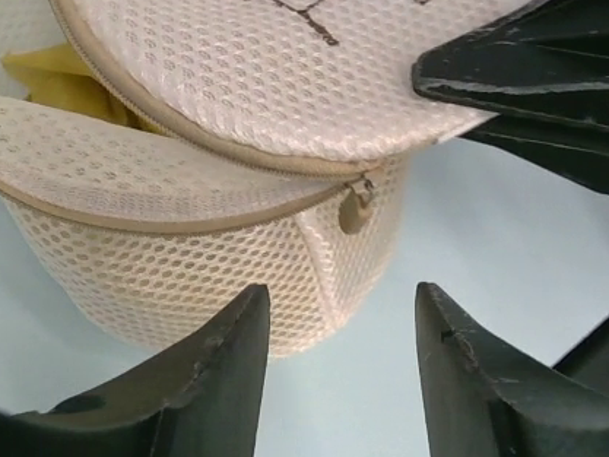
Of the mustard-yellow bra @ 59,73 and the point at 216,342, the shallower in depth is the point at 216,342.
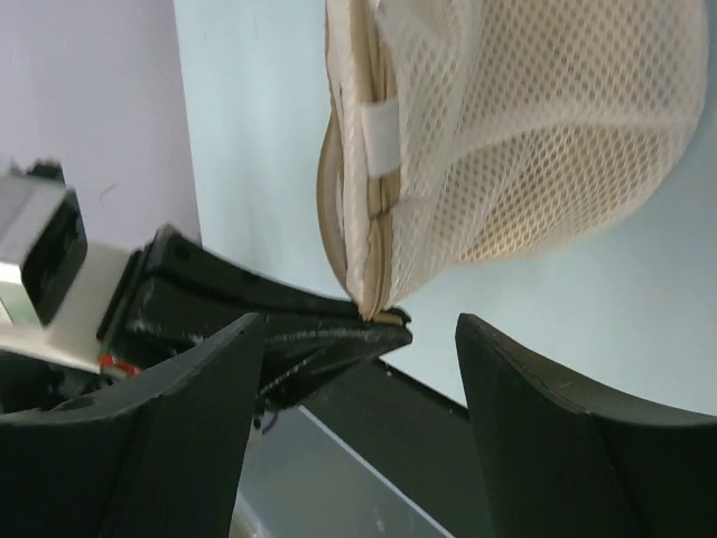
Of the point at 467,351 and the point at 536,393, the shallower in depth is the point at 536,393.
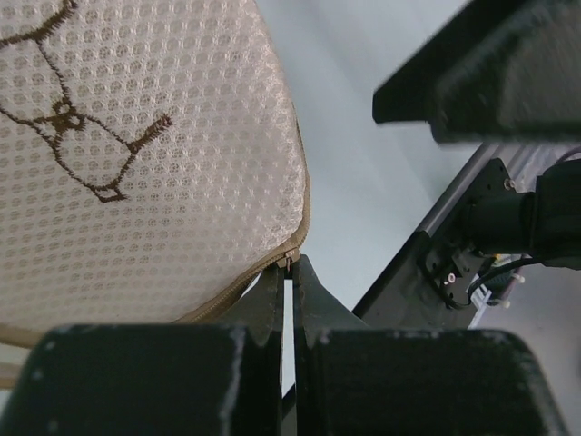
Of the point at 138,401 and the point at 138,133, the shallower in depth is the point at 138,401.
